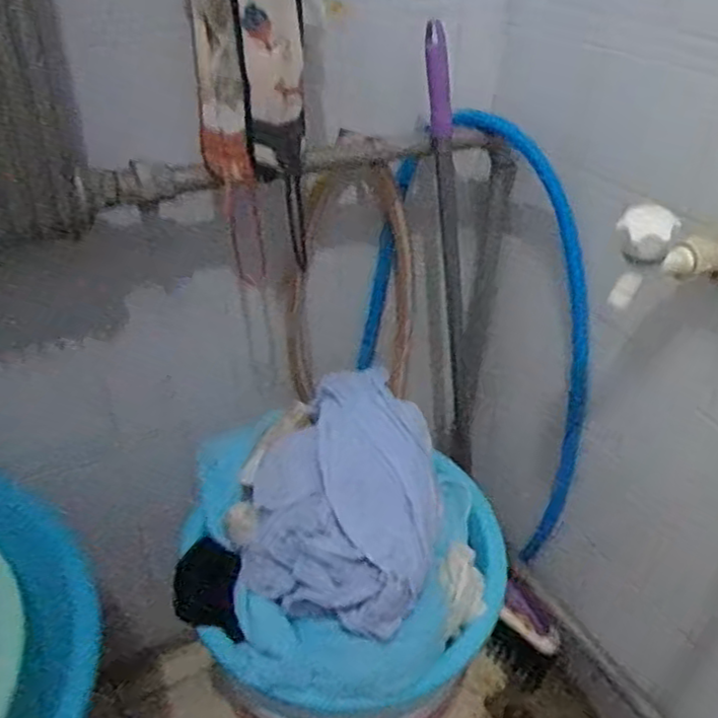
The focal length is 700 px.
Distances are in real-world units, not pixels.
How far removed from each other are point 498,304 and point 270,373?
330mm

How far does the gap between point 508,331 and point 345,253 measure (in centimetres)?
27.5

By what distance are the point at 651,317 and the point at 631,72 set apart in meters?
0.304

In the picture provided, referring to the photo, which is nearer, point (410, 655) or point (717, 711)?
point (410, 655)

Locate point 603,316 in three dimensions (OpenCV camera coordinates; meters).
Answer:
(0.268, -0.046, 0.767)

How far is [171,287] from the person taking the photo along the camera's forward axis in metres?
0.762

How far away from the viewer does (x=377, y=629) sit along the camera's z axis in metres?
0.605

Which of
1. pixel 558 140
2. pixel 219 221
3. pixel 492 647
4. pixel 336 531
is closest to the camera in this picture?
pixel 336 531

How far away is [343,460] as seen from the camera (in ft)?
2.147

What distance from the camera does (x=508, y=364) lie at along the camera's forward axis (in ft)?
3.415

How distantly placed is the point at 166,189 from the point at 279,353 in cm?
30.4

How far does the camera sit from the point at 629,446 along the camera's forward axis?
832 millimetres

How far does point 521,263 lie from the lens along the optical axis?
0.948 meters

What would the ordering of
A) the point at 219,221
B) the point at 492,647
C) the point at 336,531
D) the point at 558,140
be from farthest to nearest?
the point at 492,647
the point at 558,140
the point at 219,221
the point at 336,531

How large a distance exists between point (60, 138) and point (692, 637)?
0.843 meters

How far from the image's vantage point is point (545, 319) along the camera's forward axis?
39.66 inches

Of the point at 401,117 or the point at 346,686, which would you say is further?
the point at 401,117

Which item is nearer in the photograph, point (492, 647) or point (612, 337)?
point (612, 337)

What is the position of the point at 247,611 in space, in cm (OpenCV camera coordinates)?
(-10.3, 23.4, 65.3)

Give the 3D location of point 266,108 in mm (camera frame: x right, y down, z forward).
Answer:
(-81, -219, 612)

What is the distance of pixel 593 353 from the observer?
811 mm

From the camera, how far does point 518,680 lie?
3.391ft

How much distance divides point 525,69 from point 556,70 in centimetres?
3.8
